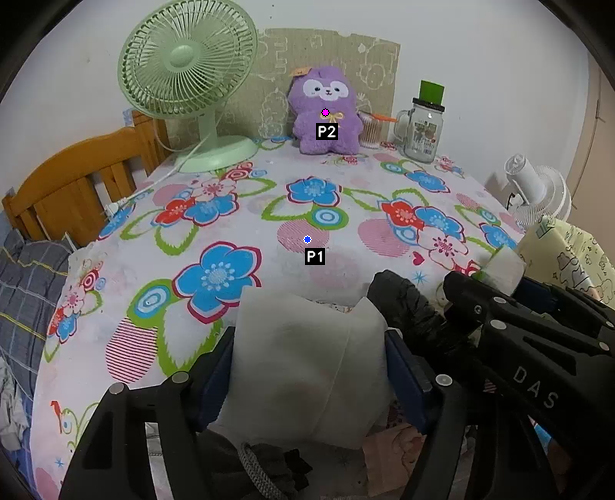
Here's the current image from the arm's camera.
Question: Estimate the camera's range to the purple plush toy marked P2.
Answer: 371 mm

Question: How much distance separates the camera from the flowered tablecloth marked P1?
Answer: 240 mm

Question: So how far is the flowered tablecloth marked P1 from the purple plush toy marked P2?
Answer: 294 mm

